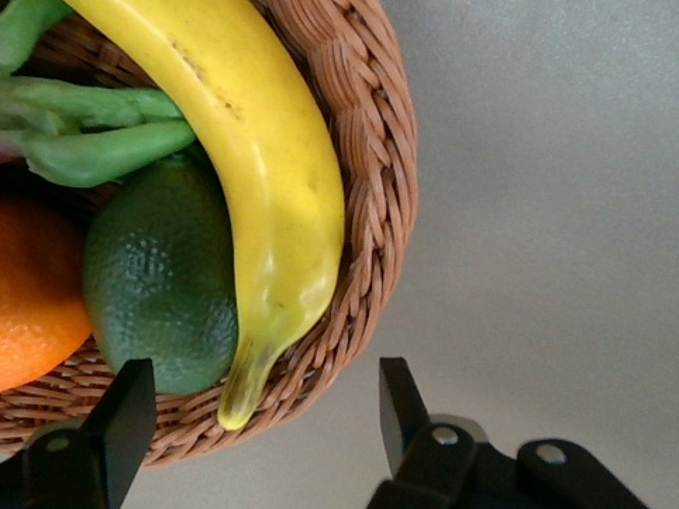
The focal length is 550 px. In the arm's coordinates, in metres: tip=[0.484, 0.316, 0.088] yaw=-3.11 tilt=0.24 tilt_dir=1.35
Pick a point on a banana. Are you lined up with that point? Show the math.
Banana: at (186, 79)
Where the gripper would land: (266, 379)
Error right in the image ≈ -0.023 m
Error up in the image ≈ 0.085 m
Image right, in the arm's axes = (cos(yaw), sin(yaw)) = (cos(-3.11), sin(-3.11)) = (-1.000, -0.032)
Image up, in the arm's axes = (-sin(yaw), cos(yaw)) = (0.032, -1.000)
Move = error right × image right + error up × image up = -0.023 × (-1.000, -0.032) + 0.085 × (0.032, -1.000) = (0.026, -0.084) m
Target = tip + move = (0.484, 0.316) + (0.026, -0.084) = (0.510, 0.232) m
Distance to move = √(0.026² + (-0.084)²) = 0.088 m
Lined up (within 0.02 m)? 0.088 ≥ 0.02, so no
